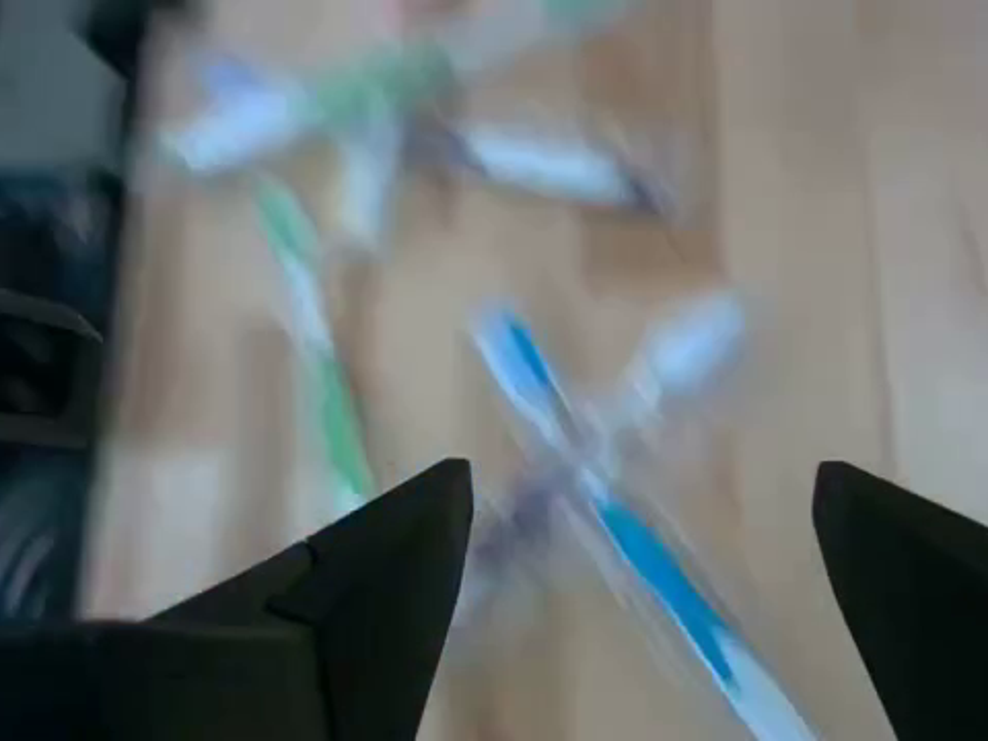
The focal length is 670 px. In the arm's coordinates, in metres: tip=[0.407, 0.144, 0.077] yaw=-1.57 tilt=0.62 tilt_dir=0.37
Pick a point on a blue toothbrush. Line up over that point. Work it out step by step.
Blue toothbrush: pixel (612, 515)
Going straight down, the gripper lands at: (692, 501)
Offset right in the image ≈ -0.023 m
Offset up in the image ≈ -0.004 m
Image right, in the arm's axes = (cos(yaw), sin(yaw)) = (cos(-1.57), sin(-1.57)) = (0.001, -1.000)
Image up, in the arm's axes = (-sin(yaw), cos(yaw)) = (1.000, 0.001)
Move = offset right · image right + offset up · image up = -0.023 · (0.001, -1.000) + (-0.004) · (1.000, 0.001) = (-0.004, 0.023) m
New position = tip + move = (0.407, 0.144) + (-0.004, 0.023) = (0.403, 0.167) m
Length of the move = √((-0.004)² + 0.023²) = 0.023 m
Lined up already (within 0.02 m)? 0.023 ≥ 0.02, so no
